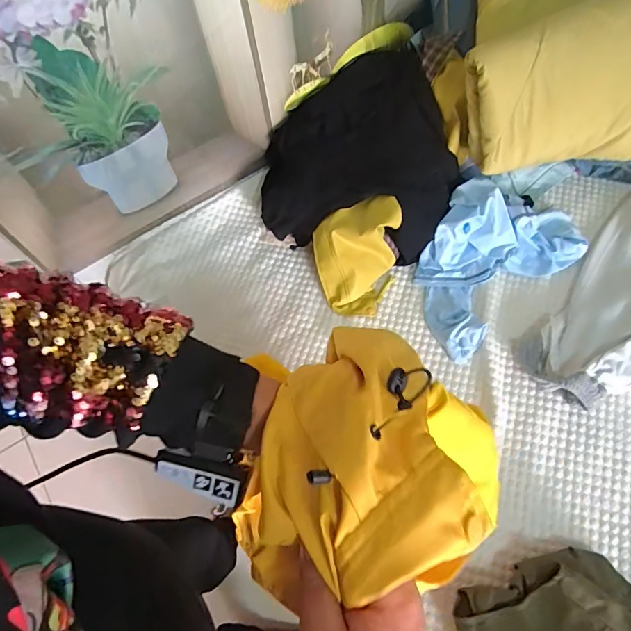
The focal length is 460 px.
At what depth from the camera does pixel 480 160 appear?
3.154 ft

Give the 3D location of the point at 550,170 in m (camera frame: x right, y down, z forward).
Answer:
(0.571, -0.352, 1.107)

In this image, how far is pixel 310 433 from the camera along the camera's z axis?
11.29 inches

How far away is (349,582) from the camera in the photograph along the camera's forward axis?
23.2cm

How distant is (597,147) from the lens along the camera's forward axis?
0.93m

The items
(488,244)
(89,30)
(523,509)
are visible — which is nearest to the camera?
(89,30)

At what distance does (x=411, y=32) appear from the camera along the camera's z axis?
1.08 meters

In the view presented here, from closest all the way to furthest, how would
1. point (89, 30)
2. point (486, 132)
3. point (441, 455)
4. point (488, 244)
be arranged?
point (441, 455) → point (89, 30) → point (486, 132) → point (488, 244)

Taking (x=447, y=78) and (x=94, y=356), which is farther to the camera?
(x=447, y=78)

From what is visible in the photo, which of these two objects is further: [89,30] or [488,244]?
[488,244]

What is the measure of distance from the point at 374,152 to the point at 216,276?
0.46 m

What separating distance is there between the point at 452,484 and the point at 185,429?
0.18m

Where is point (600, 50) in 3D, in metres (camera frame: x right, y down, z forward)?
(0.512, -0.476, 0.819)

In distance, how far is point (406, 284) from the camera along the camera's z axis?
3.380 ft

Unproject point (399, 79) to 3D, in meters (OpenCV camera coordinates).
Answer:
(0.192, -0.534, 1.038)

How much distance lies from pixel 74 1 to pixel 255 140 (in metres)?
0.44

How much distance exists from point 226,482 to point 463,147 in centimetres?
97.1

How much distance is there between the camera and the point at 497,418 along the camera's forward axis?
86.3 centimetres

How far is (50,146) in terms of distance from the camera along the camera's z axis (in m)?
0.82

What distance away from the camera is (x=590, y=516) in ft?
2.59

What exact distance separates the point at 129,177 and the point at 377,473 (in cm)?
89.2

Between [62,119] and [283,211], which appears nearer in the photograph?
[62,119]

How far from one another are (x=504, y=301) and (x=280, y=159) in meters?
0.62
